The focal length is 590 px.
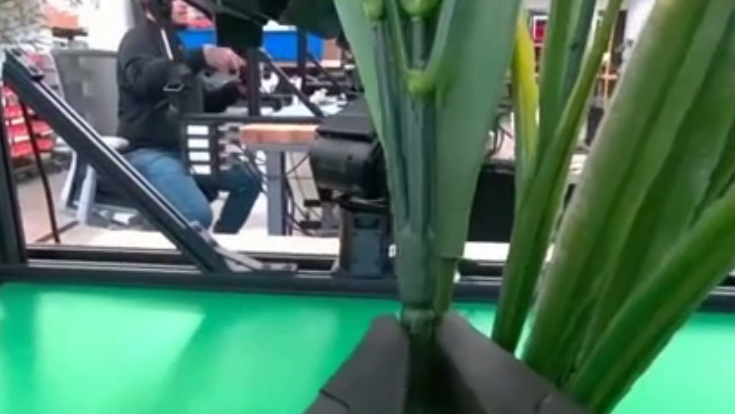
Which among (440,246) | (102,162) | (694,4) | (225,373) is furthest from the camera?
(102,162)

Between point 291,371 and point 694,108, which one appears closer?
point 694,108

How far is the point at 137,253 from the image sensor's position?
622mm

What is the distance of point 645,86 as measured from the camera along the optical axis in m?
0.086

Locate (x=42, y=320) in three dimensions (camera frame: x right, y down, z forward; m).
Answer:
(-0.282, 0.098, 0.493)

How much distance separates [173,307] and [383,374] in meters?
0.481

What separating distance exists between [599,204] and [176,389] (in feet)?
1.186

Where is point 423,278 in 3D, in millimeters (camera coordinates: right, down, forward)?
(10, 13, 103)

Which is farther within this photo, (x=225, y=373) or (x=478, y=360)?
(x=225, y=373)

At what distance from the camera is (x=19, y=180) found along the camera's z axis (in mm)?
576

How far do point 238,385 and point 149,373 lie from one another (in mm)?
70

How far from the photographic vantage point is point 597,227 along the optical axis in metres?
0.092

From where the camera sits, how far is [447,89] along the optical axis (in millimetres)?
98

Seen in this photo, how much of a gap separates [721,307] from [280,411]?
1.316ft

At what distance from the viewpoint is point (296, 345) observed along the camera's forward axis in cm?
45.1

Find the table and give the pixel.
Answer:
[280, 137]

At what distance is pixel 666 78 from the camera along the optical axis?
8.5cm

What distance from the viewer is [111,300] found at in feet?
1.748
